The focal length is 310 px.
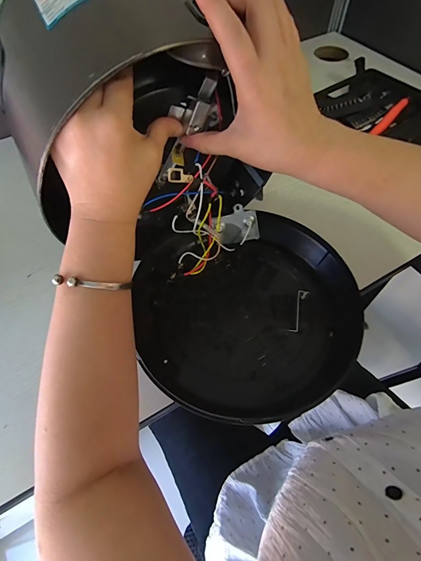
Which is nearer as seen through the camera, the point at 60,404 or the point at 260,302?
the point at 60,404

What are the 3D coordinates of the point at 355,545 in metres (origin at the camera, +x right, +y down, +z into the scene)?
(0.090, 0.164, 0.189)

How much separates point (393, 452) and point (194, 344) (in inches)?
8.12

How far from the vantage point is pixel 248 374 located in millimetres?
331

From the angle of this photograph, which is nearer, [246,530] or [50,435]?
[50,435]

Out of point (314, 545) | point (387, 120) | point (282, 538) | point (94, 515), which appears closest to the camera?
point (94, 515)

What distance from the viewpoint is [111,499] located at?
0.644 feet

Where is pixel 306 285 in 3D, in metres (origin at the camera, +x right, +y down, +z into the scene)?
(0.120, 0.007, 0.385)

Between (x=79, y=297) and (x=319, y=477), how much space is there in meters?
0.243

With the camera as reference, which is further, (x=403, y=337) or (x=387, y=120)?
(x=403, y=337)

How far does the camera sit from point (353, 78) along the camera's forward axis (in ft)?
2.026

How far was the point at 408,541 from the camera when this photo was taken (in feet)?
0.658

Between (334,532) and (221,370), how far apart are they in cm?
16.3

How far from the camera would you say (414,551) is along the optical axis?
19.4 cm

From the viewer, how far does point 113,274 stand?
23.9 centimetres

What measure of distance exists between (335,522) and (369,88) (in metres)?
0.725

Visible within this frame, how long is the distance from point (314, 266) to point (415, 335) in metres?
0.432

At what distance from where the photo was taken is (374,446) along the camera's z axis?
0.261 metres

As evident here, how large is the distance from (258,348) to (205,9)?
0.295 metres

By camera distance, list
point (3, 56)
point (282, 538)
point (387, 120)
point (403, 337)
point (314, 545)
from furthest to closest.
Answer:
point (403, 337)
point (387, 120)
point (3, 56)
point (282, 538)
point (314, 545)

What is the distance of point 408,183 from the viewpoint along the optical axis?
25.6cm

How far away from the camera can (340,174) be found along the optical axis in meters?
0.260

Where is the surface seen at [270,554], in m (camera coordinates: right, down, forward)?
(0.046, 0.210, 0.235)
